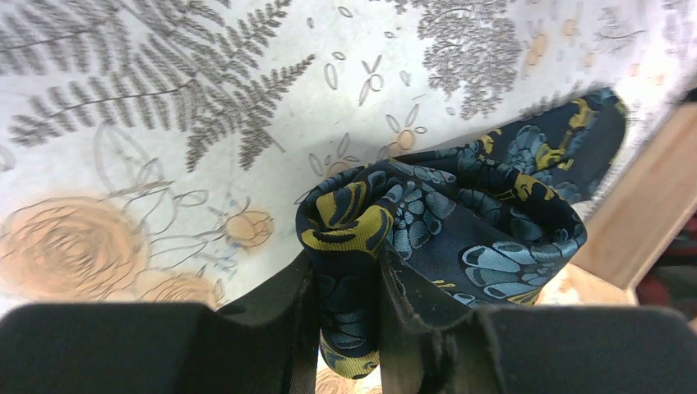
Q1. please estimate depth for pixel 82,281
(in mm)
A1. That's 120 mm.

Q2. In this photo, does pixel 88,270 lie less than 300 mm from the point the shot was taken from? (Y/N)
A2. Y

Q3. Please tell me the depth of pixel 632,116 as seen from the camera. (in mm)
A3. It's roughly 261 mm from the lens.

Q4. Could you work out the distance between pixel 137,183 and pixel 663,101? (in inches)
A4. About 14.3 in apart.

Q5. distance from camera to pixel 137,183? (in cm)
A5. 11.8 cm, roughly.

